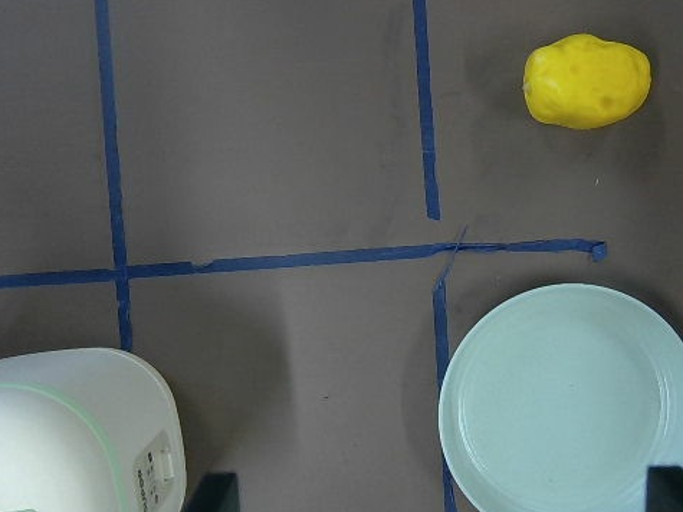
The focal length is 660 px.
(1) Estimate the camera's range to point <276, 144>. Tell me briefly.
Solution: It's about 0.526 m away.
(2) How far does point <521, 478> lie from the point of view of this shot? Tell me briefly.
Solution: Around 0.522 m.
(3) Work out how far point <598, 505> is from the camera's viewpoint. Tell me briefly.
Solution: 0.518 m, roughly.
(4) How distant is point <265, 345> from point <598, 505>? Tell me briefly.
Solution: Looks like 0.294 m.
